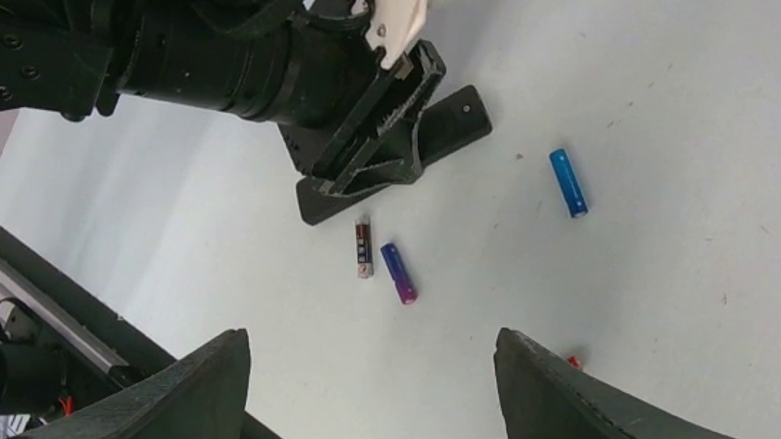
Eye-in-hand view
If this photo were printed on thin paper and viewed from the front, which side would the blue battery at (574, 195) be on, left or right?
Right.
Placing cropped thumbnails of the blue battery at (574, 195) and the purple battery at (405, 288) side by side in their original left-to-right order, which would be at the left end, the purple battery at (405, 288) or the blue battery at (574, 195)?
The purple battery.
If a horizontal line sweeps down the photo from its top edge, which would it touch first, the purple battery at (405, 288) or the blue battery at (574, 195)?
The blue battery.
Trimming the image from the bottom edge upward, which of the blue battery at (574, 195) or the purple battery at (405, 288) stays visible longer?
The blue battery.
